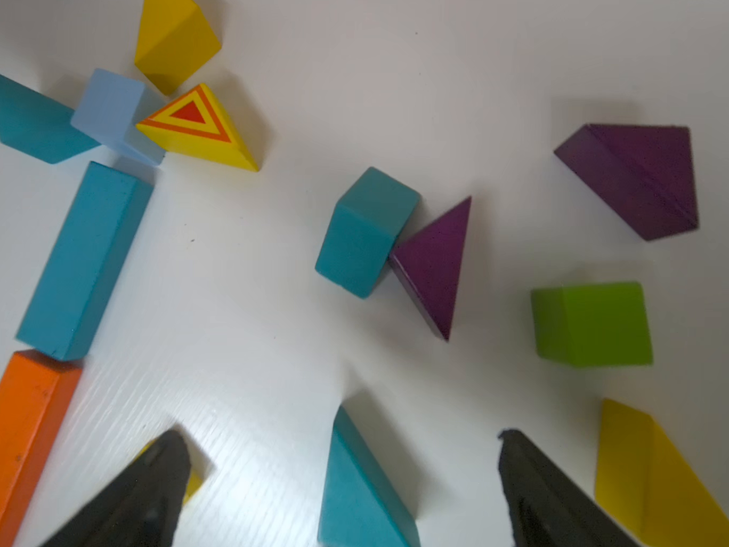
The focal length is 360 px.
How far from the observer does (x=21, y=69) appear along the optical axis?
18.8 centimetres

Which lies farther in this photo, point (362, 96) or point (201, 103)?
point (362, 96)

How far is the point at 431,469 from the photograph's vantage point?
0.17 meters

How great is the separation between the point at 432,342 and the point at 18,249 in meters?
0.22

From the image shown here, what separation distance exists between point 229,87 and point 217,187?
0.177 feet

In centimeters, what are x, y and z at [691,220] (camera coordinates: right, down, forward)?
(13.0, -2.1, 15.4)

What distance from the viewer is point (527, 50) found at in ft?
0.62

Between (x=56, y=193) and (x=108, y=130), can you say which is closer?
(x=108, y=130)

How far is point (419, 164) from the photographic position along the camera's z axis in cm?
18.3

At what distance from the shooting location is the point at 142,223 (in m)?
0.18

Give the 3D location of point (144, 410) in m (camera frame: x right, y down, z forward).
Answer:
(-0.109, 0.062, 0.172)

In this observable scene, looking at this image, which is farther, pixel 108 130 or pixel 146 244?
pixel 146 244

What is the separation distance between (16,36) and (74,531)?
0.880ft

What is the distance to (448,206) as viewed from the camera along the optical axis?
181mm

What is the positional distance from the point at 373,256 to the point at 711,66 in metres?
0.20

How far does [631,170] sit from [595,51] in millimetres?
75

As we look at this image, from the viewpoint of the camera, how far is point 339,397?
172 millimetres

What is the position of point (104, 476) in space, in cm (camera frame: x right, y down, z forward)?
(-12.6, 9.1, 16.9)

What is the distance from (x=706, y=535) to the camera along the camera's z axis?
143 millimetres

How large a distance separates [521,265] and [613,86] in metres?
0.10

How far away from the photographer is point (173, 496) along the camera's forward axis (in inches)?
3.57
